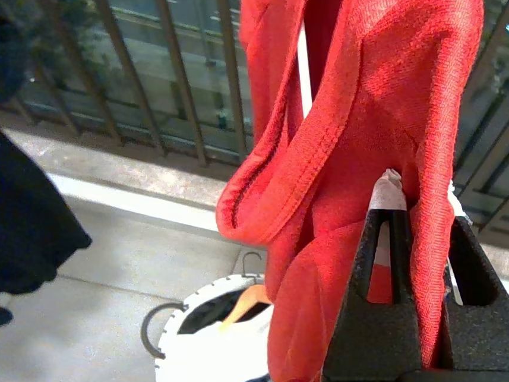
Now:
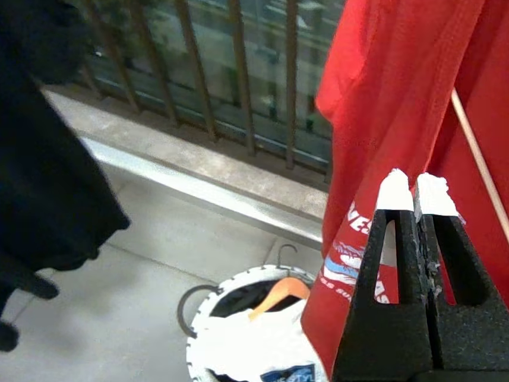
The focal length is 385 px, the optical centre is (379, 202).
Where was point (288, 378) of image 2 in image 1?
out of view
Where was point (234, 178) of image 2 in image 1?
[189, 192]
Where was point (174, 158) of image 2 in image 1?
[122, 178]
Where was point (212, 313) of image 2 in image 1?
[179, 331]
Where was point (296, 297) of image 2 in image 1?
[265, 304]
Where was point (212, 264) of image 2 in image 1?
[174, 282]
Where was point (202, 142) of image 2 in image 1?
[150, 158]
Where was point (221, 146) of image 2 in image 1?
[171, 160]
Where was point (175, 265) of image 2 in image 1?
[135, 288]
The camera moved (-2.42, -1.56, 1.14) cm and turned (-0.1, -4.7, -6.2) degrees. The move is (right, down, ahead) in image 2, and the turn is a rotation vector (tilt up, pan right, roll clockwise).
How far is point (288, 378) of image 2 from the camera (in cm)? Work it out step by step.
In image 1: out of view, so can't triangulate
Depth ≈ 88.1 cm
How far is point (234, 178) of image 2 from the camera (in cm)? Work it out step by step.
In image 1: (189, 192)
Lens distortion: small
With the camera's turn undone = (189, 192) rotated by (0.1, 4.7, 6.2) degrees = (229, 174)
Disparity in x = 229 - 234 = -5 px, too small to triangulate
Depth ≈ 123.2 cm
